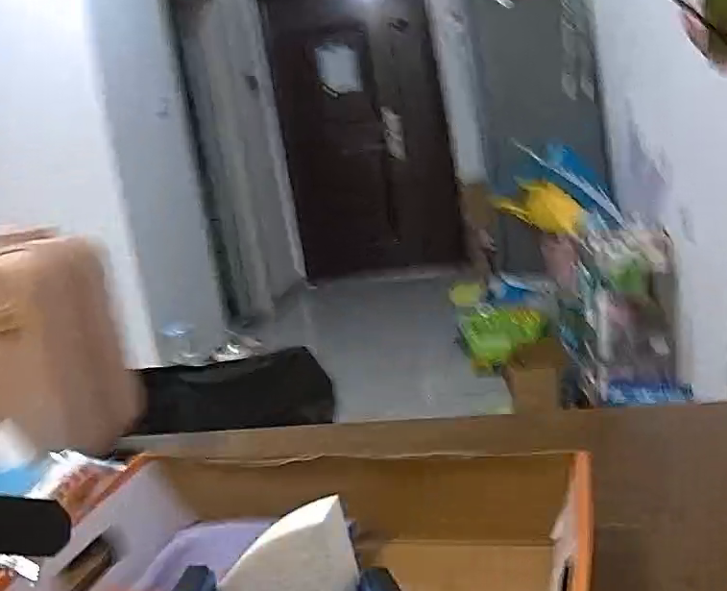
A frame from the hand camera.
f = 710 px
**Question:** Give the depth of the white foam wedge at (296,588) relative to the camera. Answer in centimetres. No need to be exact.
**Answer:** 13 centimetres

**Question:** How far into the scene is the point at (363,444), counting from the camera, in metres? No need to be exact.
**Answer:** 0.64 metres

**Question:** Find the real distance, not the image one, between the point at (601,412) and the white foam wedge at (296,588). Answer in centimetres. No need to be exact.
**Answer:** 56 centimetres

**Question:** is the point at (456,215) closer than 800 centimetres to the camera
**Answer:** yes

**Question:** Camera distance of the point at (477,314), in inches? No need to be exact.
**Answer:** 114 inches

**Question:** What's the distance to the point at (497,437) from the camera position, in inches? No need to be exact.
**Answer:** 24 inches

